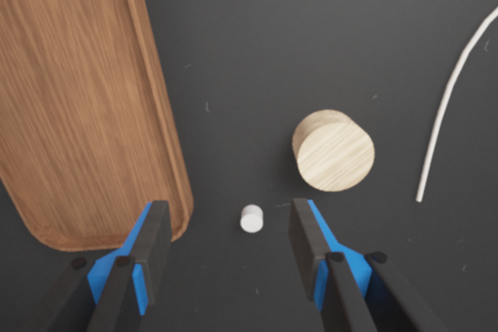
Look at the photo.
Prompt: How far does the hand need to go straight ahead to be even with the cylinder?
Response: Approx. 3.6 centimeters.

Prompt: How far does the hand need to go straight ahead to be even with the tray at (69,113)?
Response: Approx. 8.1 centimeters.

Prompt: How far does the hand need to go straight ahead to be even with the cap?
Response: Approx. 5.7 centimeters.

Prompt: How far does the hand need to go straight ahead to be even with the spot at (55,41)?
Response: Approx. 8.2 centimeters.

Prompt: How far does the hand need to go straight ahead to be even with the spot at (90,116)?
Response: Approx. 8.0 centimeters.

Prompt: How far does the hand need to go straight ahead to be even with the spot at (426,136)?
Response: Approx. 6.0 centimeters.

